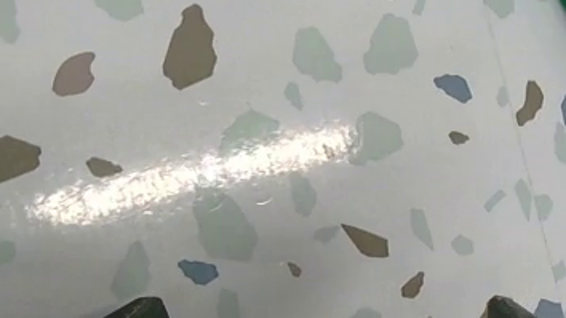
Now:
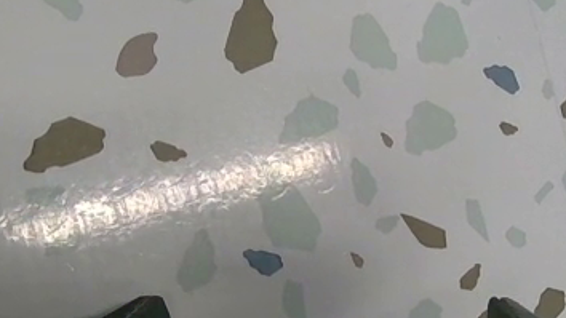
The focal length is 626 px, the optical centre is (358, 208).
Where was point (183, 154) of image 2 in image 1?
[118, 169]
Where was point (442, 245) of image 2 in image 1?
[383, 254]
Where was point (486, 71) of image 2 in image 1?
[437, 80]
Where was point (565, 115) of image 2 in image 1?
[520, 123]
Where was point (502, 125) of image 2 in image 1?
[452, 134]
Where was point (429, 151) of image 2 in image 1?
[373, 161]
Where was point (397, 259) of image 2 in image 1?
[336, 268]
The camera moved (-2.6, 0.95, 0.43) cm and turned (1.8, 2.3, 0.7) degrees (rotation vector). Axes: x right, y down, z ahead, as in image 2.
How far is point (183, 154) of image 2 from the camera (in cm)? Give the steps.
In image 1: (118, 169)
Lens distortion: small
Corrected for the turn = (118, 169) rotated by (-1.8, -2.3, -0.7) degrees = (89, 191)
Parallax in x = 89 − 183 = -94 px
Pixels from centre = 89 − 358 = -269 px
Depth = (focal length × move right − pixels from centre × move ahead) ÷ parallax = (626 × (-2.6) − (-269) × 0.43) ÷ (-94) = (-1627.6 − (-115.67)) ÷ (-94) = -1511.93 ÷ (-94) = 16.1 cm
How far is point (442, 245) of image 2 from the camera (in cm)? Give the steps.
In image 1: (383, 254)
Lens distortion: small
Corrected for the turn = (383, 254) rotated by (-1.8, -2.3, -0.7) degrees = (359, 274)
Parallax in x = 359 − 442 = -83 px
Pixels from centre = 359 − 358 = 1 px
Depth = (focal length × move right − pixels from centre × move ahead) ÷ parallax = (626 × (-2.6) − 1 × 0.43) ÷ (-83) = (-1627.6 − 0.43) ÷ (-83) = -1628.03 ÷ (-83) = 19.6 cm
